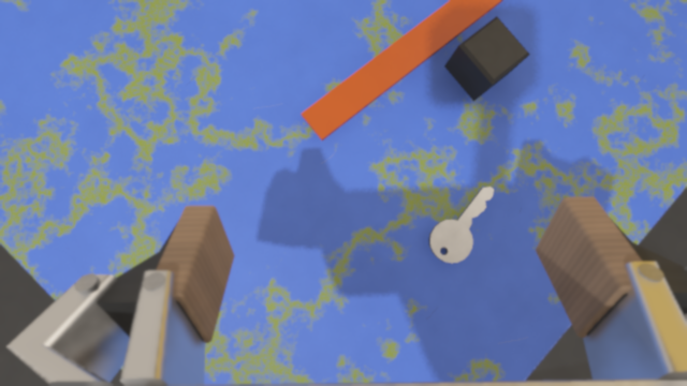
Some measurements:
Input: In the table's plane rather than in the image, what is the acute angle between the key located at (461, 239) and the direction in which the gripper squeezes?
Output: About 41 deg.
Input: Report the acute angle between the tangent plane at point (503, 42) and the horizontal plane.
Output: About 0 deg.
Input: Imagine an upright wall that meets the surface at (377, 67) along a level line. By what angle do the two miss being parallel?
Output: About 90 deg.
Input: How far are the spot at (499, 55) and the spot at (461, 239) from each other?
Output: About 8.8cm.
